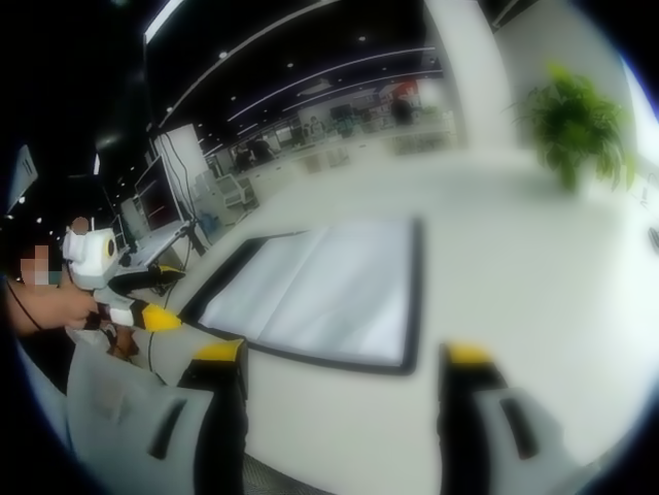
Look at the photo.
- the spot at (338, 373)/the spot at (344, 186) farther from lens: spot at (344, 186)
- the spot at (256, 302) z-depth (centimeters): 33.7
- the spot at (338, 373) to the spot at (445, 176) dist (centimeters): 63.1
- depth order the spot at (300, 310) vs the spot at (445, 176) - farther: spot at (445, 176)
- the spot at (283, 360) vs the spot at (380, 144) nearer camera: spot at (283, 360)
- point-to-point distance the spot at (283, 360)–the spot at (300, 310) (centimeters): 7.4
